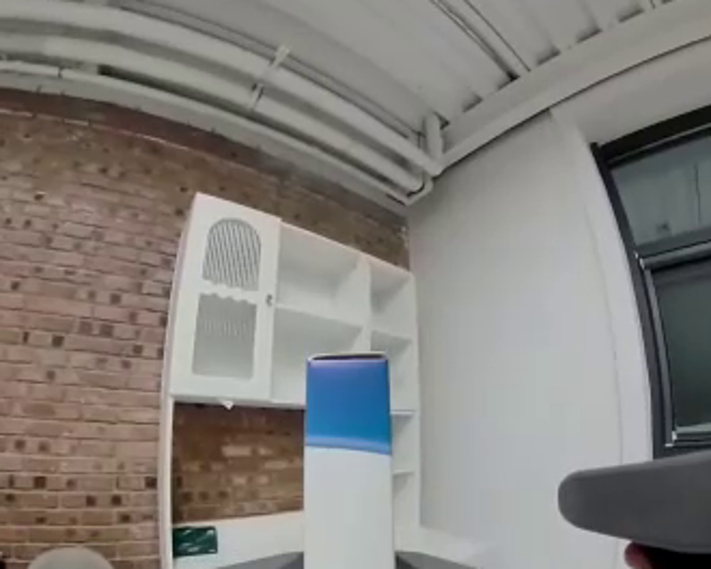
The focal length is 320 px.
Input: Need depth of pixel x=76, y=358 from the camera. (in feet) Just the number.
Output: 2.9
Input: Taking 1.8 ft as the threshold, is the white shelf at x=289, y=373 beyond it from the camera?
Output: yep
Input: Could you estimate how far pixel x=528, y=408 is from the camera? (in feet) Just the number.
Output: 4.1
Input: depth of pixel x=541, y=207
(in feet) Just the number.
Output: 5.1
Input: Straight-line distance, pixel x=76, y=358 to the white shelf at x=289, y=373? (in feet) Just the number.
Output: 2.7
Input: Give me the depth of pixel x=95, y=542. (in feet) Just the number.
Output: 2.2
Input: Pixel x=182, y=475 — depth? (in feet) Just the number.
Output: 3.1
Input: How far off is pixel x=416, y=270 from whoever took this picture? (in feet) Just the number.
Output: 7.0
